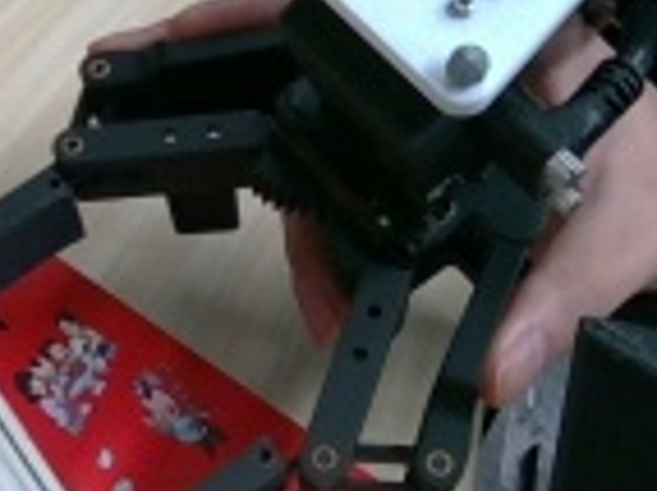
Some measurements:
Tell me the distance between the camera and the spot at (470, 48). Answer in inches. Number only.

7.1

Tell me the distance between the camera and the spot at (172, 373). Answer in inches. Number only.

10.5

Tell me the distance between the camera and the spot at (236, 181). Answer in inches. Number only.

9.3

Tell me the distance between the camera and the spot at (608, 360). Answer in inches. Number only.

3.8

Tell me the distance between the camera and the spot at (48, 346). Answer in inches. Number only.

9.6

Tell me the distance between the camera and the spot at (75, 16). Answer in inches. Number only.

15.0

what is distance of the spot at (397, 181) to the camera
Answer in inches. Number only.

8.7

